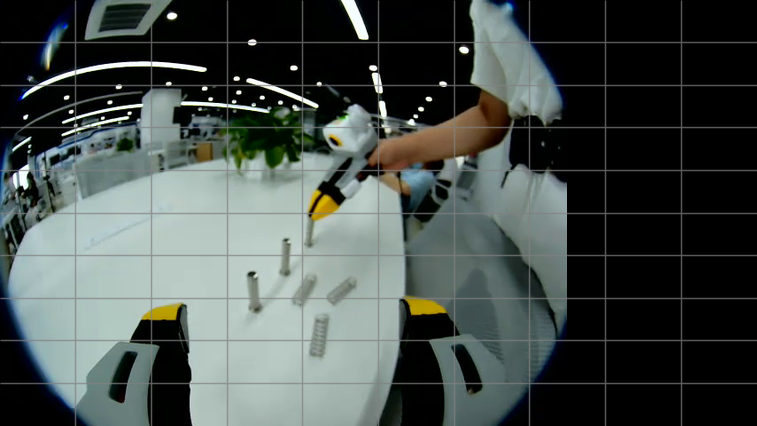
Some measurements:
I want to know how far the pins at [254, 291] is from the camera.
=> 194 millimetres
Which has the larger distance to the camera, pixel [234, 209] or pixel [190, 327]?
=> pixel [234, 209]
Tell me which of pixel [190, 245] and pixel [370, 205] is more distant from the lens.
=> pixel [370, 205]
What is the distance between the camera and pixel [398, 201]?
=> 656 millimetres
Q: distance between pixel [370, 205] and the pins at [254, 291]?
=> 507 millimetres
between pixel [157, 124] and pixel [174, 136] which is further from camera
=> pixel [174, 136]
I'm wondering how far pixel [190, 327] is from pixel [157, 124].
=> 5499 millimetres
